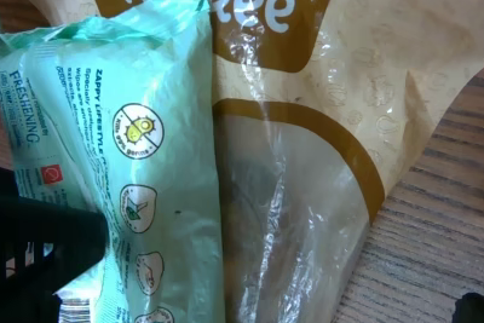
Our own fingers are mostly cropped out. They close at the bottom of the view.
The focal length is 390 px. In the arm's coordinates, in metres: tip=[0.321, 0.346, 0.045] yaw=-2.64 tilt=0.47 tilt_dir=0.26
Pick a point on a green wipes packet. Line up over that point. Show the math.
Green wipes packet: pixel (102, 80)
Going straight down, the gripper lands at: (304, 262)
Gap right in the picture ~ -0.046 m
Gap up in the picture ~ 0.053 m
Picture right, in the arm's axes = (cos(yaw), sin(yaw)) = (cos(-2.64), sin(-2.64)) = (-0.877, -0.481)
Picture up, in the arm's axes = (-sin(yaw), cos(yaw)) = (0.481, -0.877)
Move = gap right * picture right + gap up * picture up = -0.046 * (-0.877, -0.481) + 0.053 * (0.481, -0.877) = (0.066, -0.024) m
Goal = tip + move = (0.321, 0.346) + (0.066, -0.024) = (0.387, 0.322) m
Length of the move = sqrt(0.066**2 + (-0.024)**2) = 0.070 m
Lined up before moving (within 0.02 m)? 0.070 >= 0.02, so no
